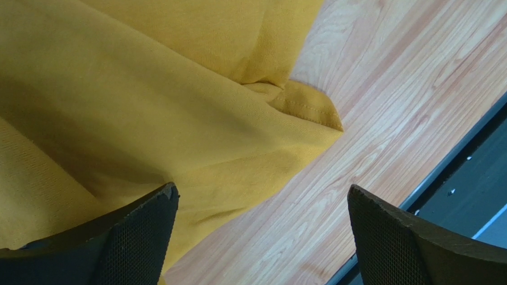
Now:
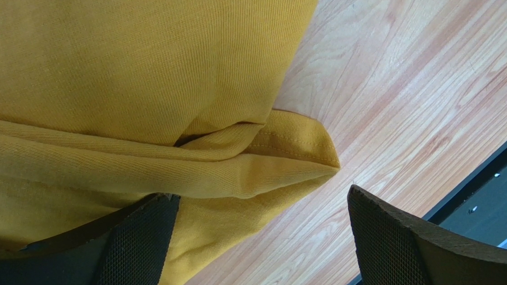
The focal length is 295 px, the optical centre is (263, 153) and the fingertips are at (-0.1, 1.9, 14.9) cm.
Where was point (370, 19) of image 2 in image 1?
[365, 3]
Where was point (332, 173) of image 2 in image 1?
[335, 137]
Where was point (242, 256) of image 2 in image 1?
[253, 218]
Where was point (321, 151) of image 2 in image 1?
[327, 118]
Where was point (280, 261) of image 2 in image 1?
[286, 228]
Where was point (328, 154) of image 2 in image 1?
[333, 121]
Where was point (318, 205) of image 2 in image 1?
[321, 170]
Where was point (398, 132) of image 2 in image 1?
[387, 105]
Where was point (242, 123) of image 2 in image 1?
[266, 82]
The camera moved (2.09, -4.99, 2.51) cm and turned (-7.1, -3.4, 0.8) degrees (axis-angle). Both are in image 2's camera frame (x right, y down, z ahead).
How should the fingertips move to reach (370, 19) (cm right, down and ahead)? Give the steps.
Same point in image 1: (365, 3)
Lens distortion: small
With the camera's turn undone = (365, 3) rotated by (7.1, 3.4, -0.8) degrees = (391, -53)
Shift in y = -53 - 19 = -72 px
Pixels from centre = -53 - 153 = -206 px
Depth = (focal length · move down - pixels from centre · move ahead) / shift = (295 · (-4.99) - (-206) · 2.51) / (-72) = (-1472.05 - (-517.06)) / (-72) = -954.99 / (-72) = 13.3 cm
Right of the camera = (x - centre x) · depth / focal length = (370 - 263) · 13.3 / 295 = 4.8 cm
Down from the camera = (y - centre y) · depth / focal length = (19 - 153) · 13.3 / 295 = -6.0 cm
Offset = (right, down, depth) - fingertips = (4.8, -6.0, 13.3) - (-0.1, 1.9, 14.9) = (4.9, -7.9, -1.6) cm
Between the fingers? no
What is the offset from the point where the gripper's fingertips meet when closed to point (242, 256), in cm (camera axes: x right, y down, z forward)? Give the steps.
Same point in image 1: (253, 218)
Lens distortion: small
With the camera's turn undone = (253, 218) rotated by (7.1, 3.4, -0.8) degrees = (271, 180)
Shift in y = 180 - 256 = -76 px
Pixels from centre = 180 - 153 = 27 px
Depth = (focal length · move down - pixels from centre · move ahead) / shift = (295 · (-4.99) - 27 · 2.51) / (-76) = (-1472.05 - 67.77) / (-76) = -1539.82 / (-76) = 20.3 cm
Right of the camera = (x - centre x) · depth / focal length = (242 - 263) · 20.3 / 295 = -1.4 cm
Down from the camera = (y - centre y) · depth / focal length = (256 - 153) · 20.3 / 295 = 7.1 cm
Offset = (right, down, depth) - fingertips = (-1.4, 7.1, 20.3) - (-0.1, 1.9, 14.9) = (-1.3, 5.2, 5.4) cm
Between the fingers? no
